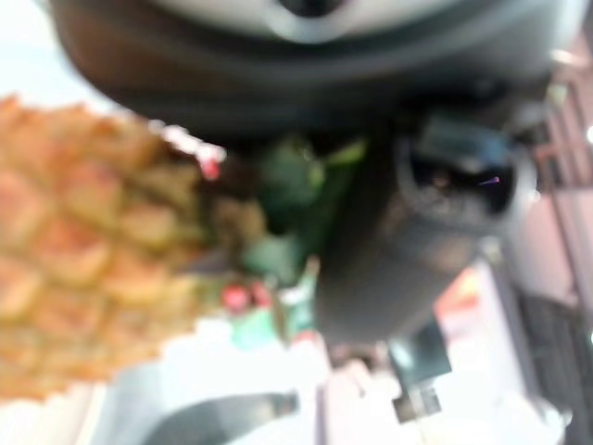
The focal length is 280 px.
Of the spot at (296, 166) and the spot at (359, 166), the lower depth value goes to the spot at (359, 166).
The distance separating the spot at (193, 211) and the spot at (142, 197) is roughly 0.6 inches.
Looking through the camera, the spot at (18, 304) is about 2.6 inches away.
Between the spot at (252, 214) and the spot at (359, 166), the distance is 1.5 inches.
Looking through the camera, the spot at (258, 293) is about 3.7 inches away.
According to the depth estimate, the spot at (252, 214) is 3.5 inches from the camera.
